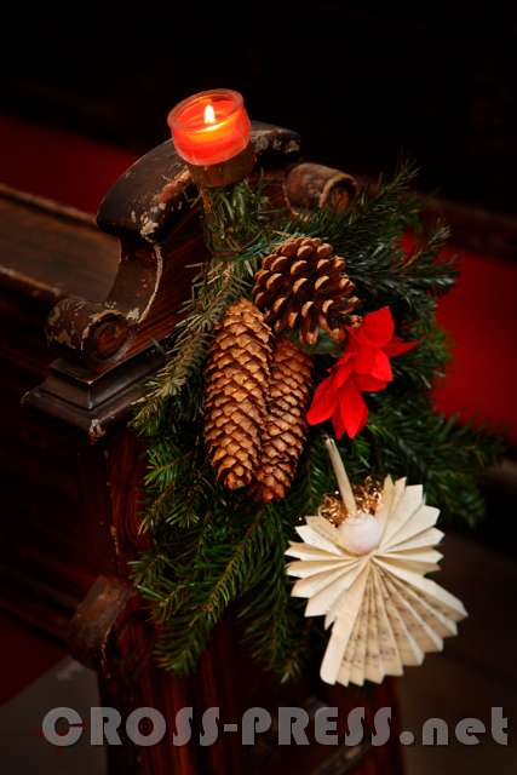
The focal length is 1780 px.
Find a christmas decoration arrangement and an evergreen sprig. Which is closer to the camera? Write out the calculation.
Christmas decoration arrangement: pixel (298, 419), depth: about 121.7 cm
Evergreen sprig: pixel (395, 434), depth: about 134.4 cm
Depths: 121.7 < 134.4
Closer: christmas decoration arrangement
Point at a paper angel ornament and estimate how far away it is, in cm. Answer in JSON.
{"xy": [375, 583], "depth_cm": 122.3}
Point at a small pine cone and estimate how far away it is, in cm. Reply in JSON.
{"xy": [236, 394], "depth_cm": 118.6}
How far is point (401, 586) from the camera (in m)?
1.23
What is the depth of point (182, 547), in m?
1.30
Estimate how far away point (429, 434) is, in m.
1.38
